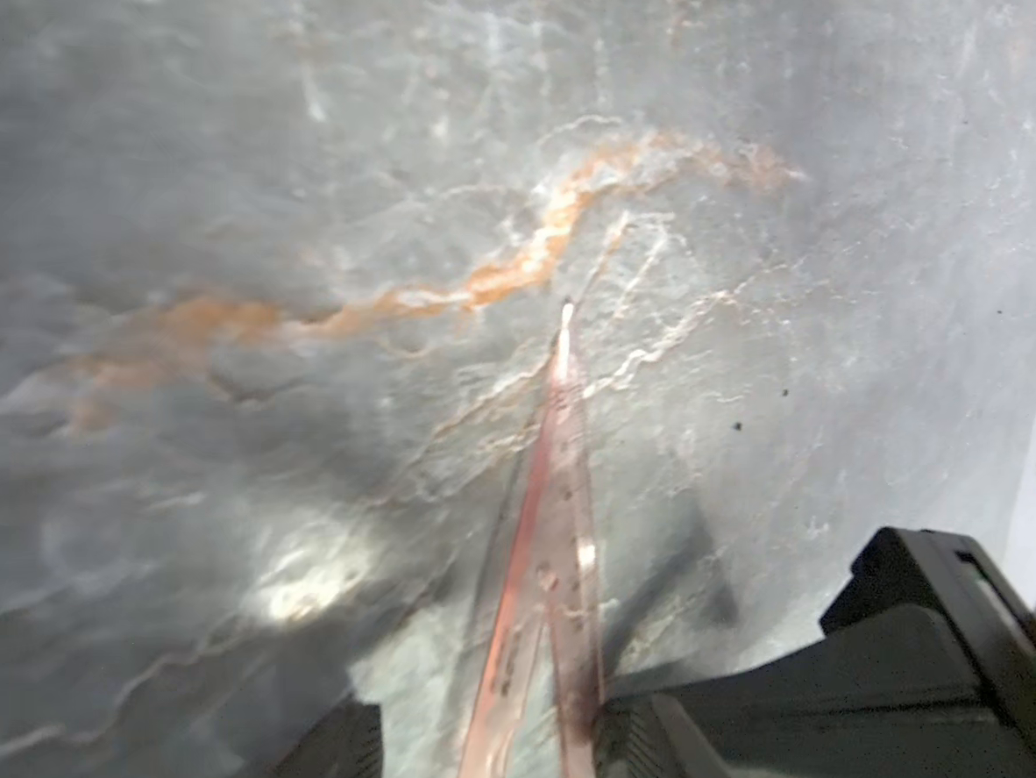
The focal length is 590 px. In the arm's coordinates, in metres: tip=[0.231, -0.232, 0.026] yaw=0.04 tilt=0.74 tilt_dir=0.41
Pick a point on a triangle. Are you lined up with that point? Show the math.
Triangle: at (539, 608)
Spot straight below the gripper: (435, 680)
Error right in the image ≈ 0.026 m
Error up in the image ≈ 0.004 m
Image right, in the arm's axes = (cos(yaw), sin(yaw)) = (cos(0.04), sin(0.04)) = (0.999, 0.040)
Image up, in the arm's axes = (-sin(yaw), cos(yaw)) = (-0.040, 0.999)
Move = error right × image right + error up × image up = 0.026 × (0.999, 0.040) + 0.004 × (-0.040, 0.999) = (0.026, 0.005) m
New position = tip + move = (0.231, -0.232) + (0.026, 0.005) = (0.257, -0.227) m
Distance to move = √(0.026² + 0.005²) = 0.026 m
Lined up (within 0.02 m)? 0.026 ≥ 0.02, so no
